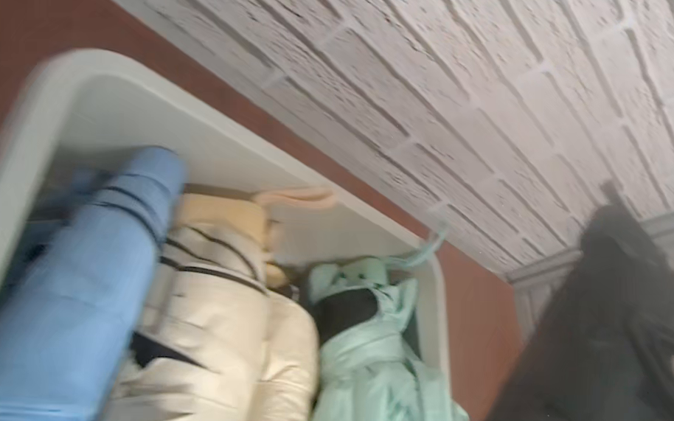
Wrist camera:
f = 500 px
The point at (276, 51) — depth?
About 53.8 cm.

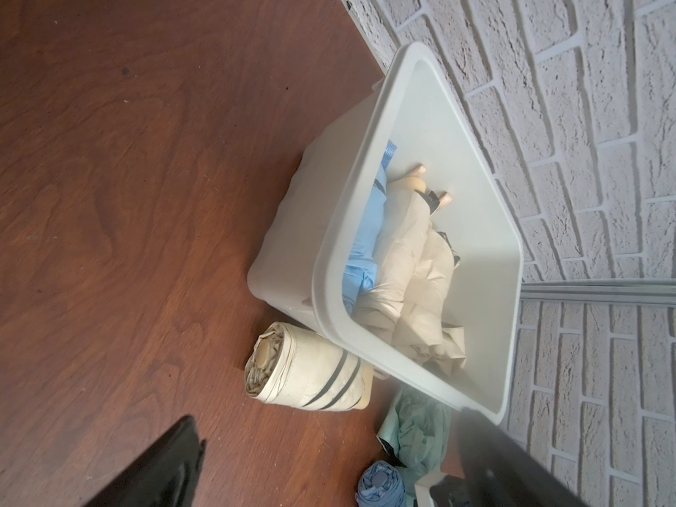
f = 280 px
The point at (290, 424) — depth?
About 29.0 cm.

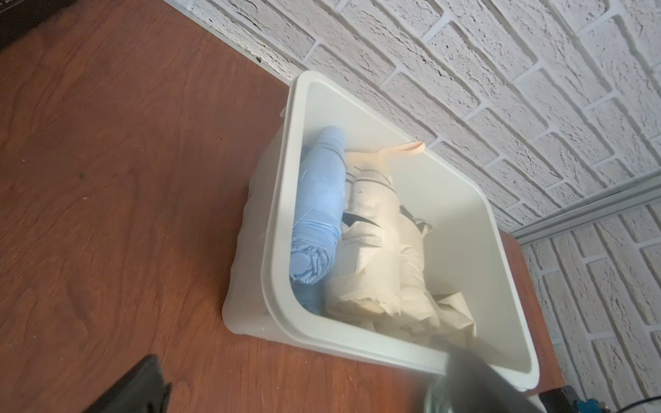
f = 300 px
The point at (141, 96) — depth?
About 31.4 cm.

